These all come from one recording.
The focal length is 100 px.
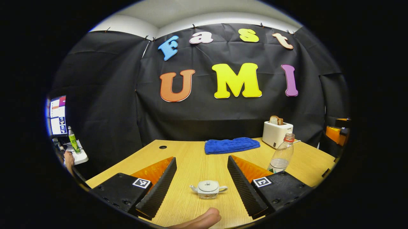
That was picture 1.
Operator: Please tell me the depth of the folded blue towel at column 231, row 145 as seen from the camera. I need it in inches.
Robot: 22.0 in.
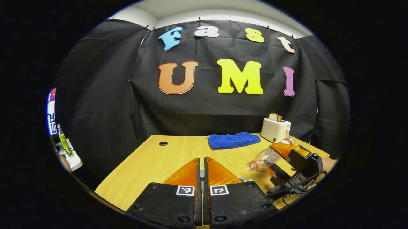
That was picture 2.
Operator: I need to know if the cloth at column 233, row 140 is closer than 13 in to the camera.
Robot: Nope.
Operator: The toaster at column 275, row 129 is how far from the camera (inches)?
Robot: 20.3 in.
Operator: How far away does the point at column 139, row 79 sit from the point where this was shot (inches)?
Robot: 25.5 in.
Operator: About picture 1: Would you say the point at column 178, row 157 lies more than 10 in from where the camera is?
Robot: Yep.
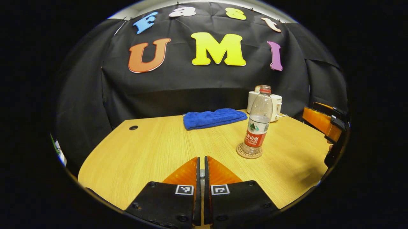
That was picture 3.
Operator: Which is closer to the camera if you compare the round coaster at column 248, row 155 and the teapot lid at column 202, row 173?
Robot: The teapot lid.
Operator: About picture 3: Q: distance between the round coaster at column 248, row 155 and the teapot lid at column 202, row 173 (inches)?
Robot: 8.7 in.
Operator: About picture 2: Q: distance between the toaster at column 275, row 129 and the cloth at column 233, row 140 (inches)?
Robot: 11.3 in.
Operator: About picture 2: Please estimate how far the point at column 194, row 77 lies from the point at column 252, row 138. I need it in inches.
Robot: 24.0 in.
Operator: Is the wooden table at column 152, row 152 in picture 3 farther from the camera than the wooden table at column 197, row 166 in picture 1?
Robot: Nope.
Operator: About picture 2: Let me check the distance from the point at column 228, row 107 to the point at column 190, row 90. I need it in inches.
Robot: 11.5 in.
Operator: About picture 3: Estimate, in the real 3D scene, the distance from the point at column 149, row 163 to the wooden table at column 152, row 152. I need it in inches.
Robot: 2.2 in.
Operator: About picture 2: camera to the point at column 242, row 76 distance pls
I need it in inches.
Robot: 25.3 in.
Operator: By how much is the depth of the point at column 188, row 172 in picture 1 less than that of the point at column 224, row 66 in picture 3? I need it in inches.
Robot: 7.6 in.
